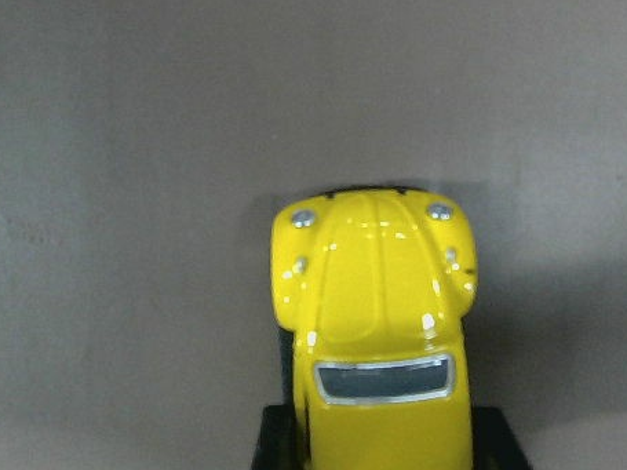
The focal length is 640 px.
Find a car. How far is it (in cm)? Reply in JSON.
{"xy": [374, 265], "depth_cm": 14.1}
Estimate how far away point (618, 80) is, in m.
0.167
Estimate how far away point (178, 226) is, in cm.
16.5
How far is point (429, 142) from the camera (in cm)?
16.6
